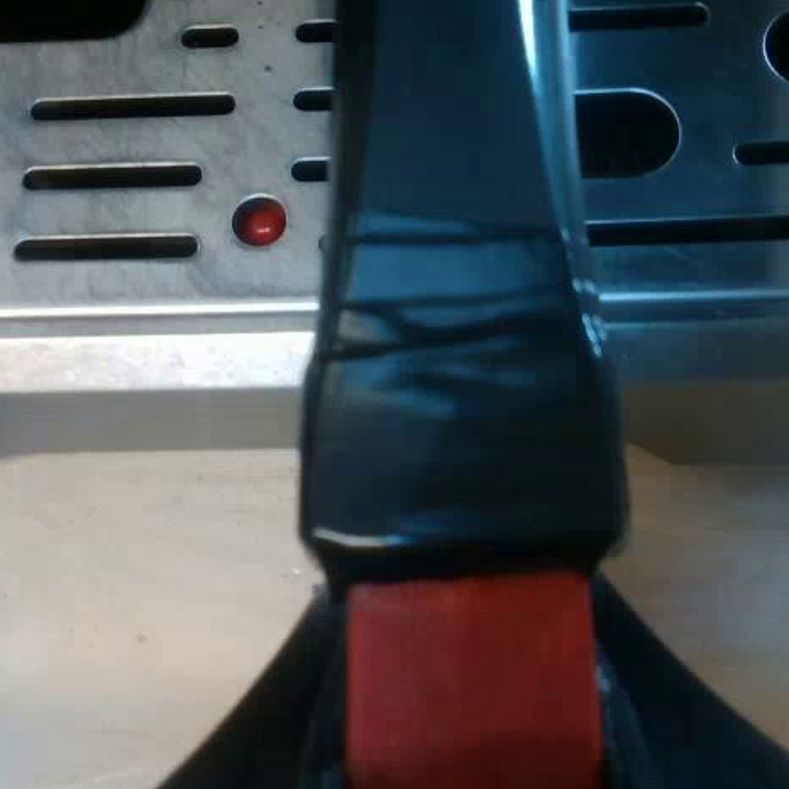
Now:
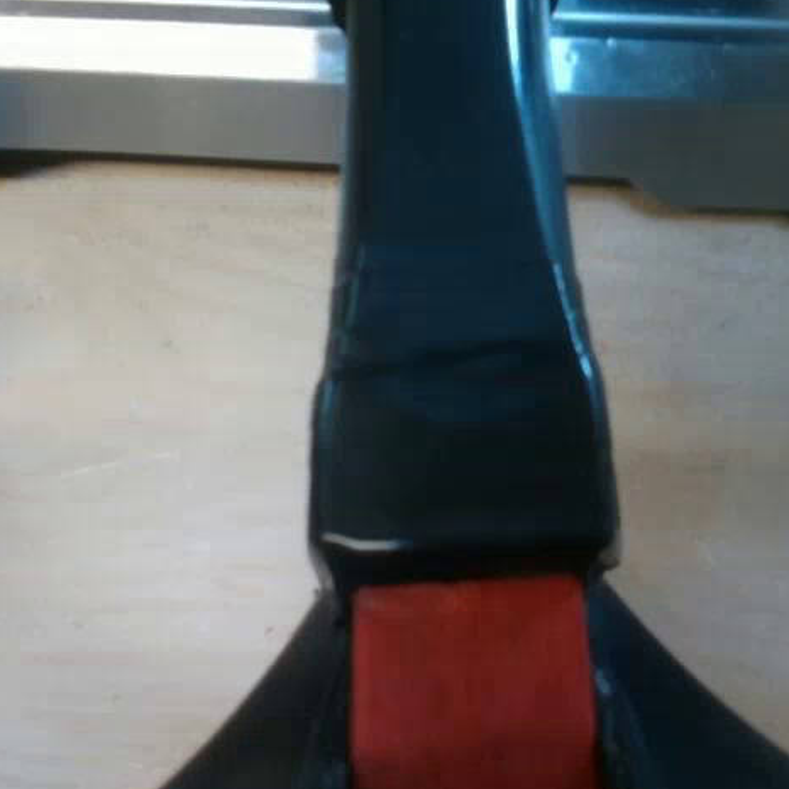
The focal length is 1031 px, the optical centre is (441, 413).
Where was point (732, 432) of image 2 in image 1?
[775, 708]
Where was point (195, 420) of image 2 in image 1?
[174, 726]
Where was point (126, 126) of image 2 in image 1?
[78, 430]
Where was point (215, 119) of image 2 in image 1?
[174, 420]
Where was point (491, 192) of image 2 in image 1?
moved
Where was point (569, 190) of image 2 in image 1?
hidden
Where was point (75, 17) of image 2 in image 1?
[12, 332]
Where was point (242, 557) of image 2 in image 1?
out of view
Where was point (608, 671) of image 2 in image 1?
on the gripper
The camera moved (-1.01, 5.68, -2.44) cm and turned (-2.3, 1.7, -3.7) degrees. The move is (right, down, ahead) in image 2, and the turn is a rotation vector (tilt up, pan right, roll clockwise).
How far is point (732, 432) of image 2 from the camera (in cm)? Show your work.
In image 1: (775, 708)
Lens distortion: small
Corrected for the turn = (775, 708) rotated by (2.3, -1.7, 3.7) degrees = (720, 681)
Parallax in y = 681 - 432 = 249 px
Pixels from centre = 681 - 413 = 268 px
Depth = (focal length * move down - pixels from centre * move ahead) / parallax = (1031 * 5.68 - 268 * (-2.44)) / 249 = (5856.08 - (-653.92)) / 249 = 6510 / 249 = 26.1 cm
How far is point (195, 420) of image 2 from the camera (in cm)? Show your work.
In image 1: (174, 726)
Lens distortion: small
Corrected for the turn = (174, 726) rotated by (2.3, -1.7, 3.7) degrees = (126, 665)
Parallax in y = 665 - 420 = 245 px
Pixels from centre = 665 - 413 = 252 px
Depth = (focal length * move down - pixels from centre * move ahead) / parallax = (1031 * 5.68 - 252 * (-2.44)) / 245 = (5856.08 - (-614.88)) / 245 = 6470.96 / 245 = 26.4 cm
